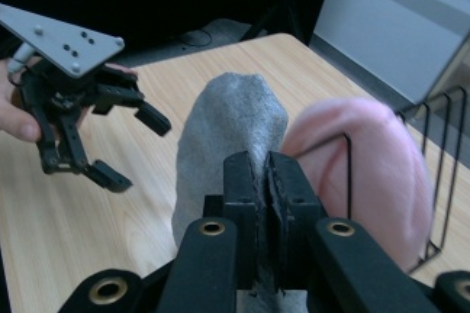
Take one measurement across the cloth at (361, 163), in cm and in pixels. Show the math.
Physical size ≈ 13.7 cm
Edge pixels: (316, 103), (423, 246)
Size in the image = √((423 − 316)² + (246 − 103)²) = 179 px
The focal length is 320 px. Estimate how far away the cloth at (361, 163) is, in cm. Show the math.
Distance = focal length × physical size ÷ size in the image = 320 × 13.7 ÷ 179 = 24.5 cm
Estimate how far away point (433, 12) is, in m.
1.237
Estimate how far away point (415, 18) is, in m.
1.300
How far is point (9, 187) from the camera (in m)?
0.381
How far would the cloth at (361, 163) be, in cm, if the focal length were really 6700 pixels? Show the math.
Distance = focal length × physical size ÷ size in the image = 6700 × 13.7 ÷ 179 = 512.8 cm
